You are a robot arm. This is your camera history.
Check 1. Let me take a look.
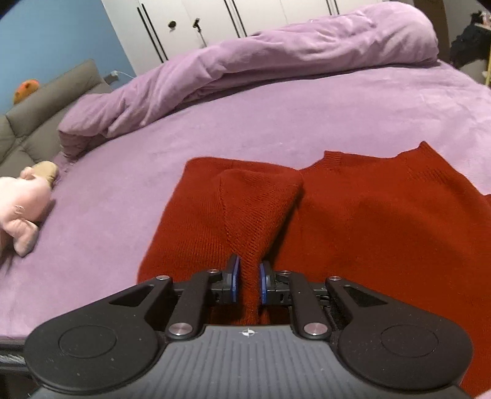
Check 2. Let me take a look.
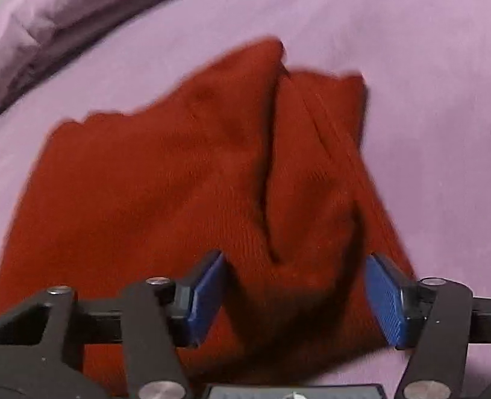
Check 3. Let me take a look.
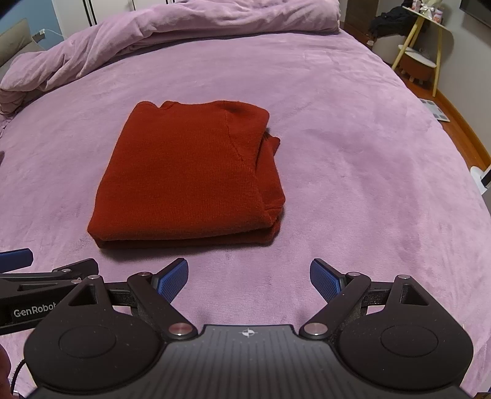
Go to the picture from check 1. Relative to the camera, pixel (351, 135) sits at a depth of 28 centimeters.
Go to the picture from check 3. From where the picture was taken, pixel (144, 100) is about 42 centimeters away.
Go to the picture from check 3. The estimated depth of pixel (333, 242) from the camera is 24 centimeters.
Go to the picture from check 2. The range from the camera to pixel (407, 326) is 9 centimeters.
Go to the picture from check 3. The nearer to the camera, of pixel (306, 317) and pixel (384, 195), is pixel (306, 317).
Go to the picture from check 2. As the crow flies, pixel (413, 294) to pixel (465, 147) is 13 centimeters.
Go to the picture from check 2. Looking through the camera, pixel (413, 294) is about 10 centimeters away.
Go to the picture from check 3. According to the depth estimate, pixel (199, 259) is 23 centimeters from the camera.
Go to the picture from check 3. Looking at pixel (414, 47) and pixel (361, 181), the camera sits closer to pixel (361, 181).
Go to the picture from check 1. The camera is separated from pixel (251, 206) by 16 centimeters.
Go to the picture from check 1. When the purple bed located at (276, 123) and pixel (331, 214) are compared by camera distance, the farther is the purple bed located at (276, 123).
